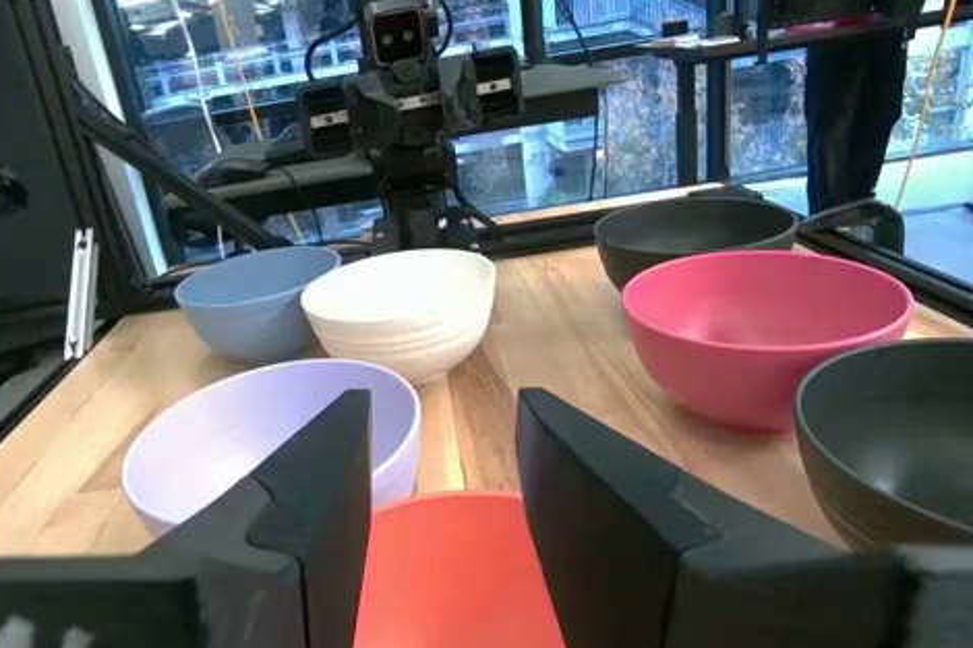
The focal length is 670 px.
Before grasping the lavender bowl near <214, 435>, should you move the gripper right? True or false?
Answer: False
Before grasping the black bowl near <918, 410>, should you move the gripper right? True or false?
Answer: True
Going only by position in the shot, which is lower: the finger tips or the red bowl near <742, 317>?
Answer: The finger tips
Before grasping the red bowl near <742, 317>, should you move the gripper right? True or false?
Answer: True
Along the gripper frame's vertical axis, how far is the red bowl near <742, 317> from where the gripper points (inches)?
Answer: down: 4.7
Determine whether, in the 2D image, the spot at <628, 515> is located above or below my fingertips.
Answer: Below
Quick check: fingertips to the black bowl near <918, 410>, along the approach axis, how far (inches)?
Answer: 7.6
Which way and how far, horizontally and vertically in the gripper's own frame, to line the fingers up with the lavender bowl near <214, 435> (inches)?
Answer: left: 4.3 / down: 5.8
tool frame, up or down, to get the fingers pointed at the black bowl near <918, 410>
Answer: down
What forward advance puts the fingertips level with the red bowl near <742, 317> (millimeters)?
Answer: 342
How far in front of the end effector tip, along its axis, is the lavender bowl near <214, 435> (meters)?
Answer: 0.233
